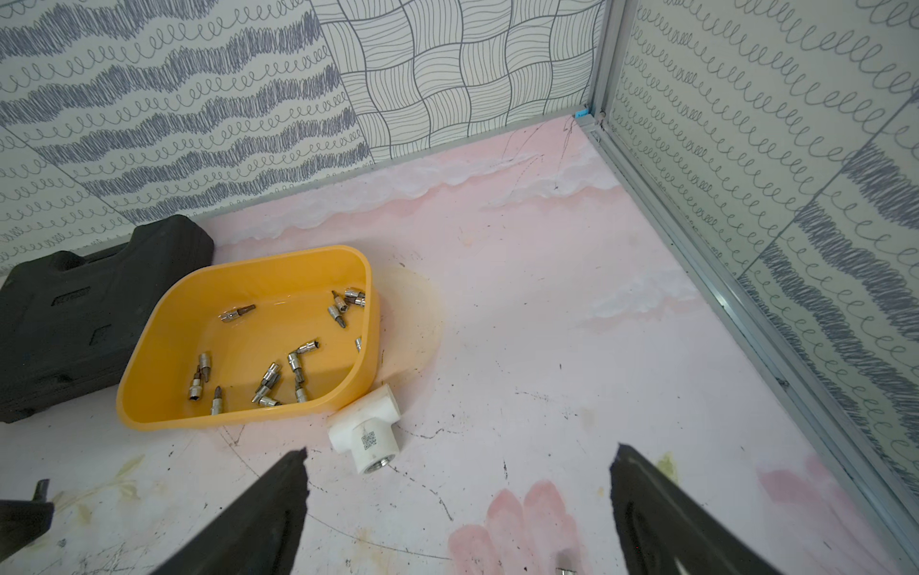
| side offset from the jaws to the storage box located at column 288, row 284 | Left: 0.21m. |
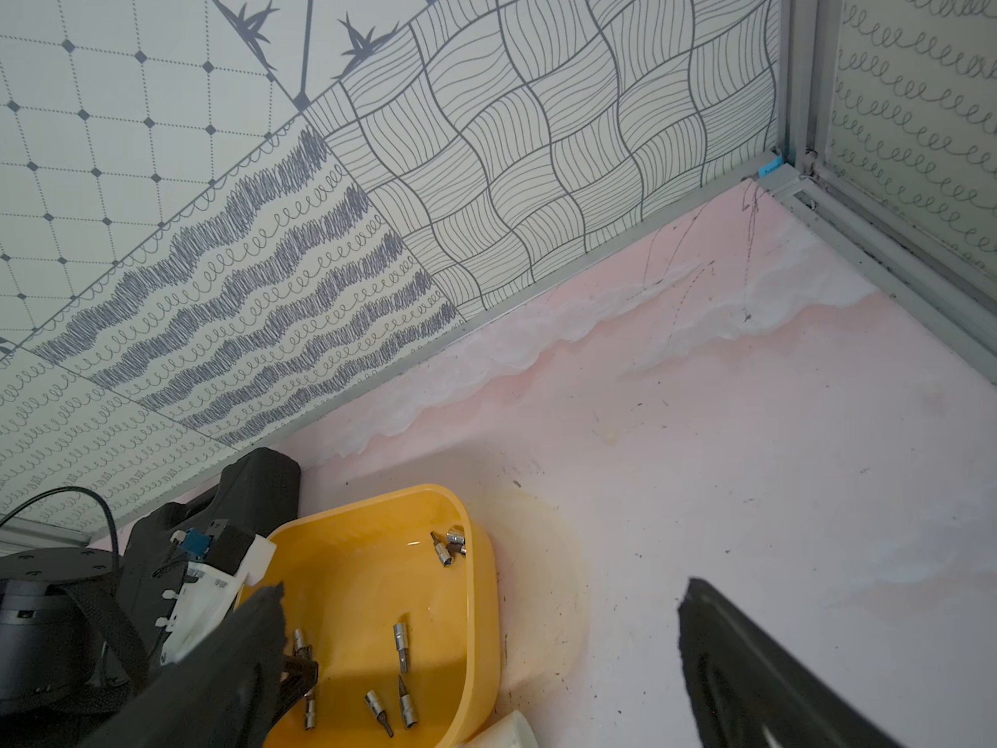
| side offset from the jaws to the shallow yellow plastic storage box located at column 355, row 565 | Left: 0.12m. |
